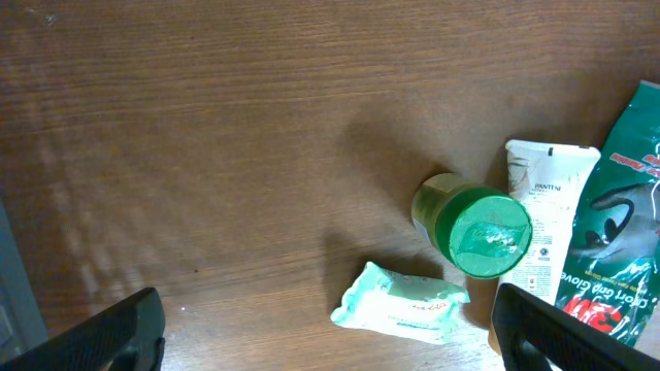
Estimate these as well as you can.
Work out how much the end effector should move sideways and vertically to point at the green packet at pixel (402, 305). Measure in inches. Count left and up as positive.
-2.5, -6.1

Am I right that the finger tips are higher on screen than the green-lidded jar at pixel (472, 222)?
no

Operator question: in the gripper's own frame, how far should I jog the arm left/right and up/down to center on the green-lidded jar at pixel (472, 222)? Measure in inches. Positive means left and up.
-4.0, -2.2

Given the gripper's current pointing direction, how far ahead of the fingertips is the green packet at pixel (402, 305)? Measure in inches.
6.0

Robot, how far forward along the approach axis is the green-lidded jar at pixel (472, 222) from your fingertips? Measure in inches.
5.2

